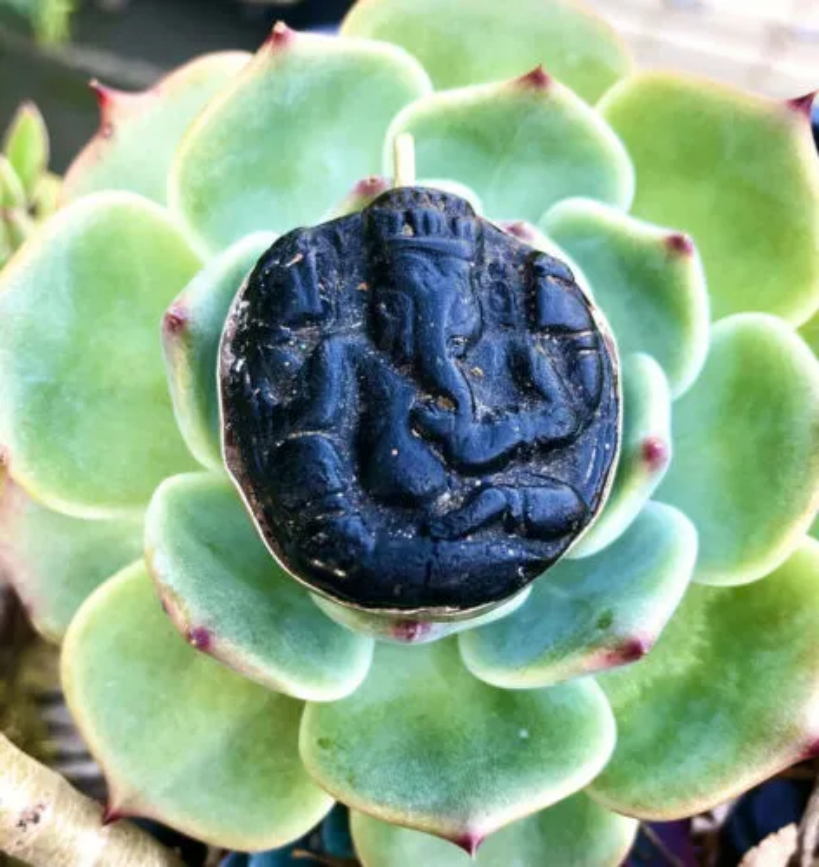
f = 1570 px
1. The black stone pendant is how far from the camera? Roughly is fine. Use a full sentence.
From the lens, the black stone pendant is about 10 cm away.
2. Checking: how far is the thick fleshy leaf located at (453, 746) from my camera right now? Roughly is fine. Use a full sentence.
The distance between the lens and the thick fleshy leaf located at (453, 746) is 12 cm.
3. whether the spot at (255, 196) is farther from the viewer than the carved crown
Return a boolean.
True
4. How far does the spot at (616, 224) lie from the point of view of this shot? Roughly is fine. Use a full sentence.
By my estimate, the spot at (616, 224) is 12 cm from the camera.
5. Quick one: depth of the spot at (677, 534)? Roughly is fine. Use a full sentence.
Seen from the camera, the spot at (677, 534) lies at a depth of 12 cm.
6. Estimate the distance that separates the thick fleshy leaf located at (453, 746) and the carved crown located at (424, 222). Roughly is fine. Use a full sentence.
The direct distance between the thick fleshy leaf located at (453, 746) and the carved crown located at (424, 222) works out to 4 cm.
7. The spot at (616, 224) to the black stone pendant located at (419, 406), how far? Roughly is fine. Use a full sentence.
The direct distance between the spot at (616, 224) and the black stone pendant located at (419, 406) works out to 3 cm.
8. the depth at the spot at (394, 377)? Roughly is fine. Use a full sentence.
The distance from the camera to the spot at (394, 377) is 10 cm.
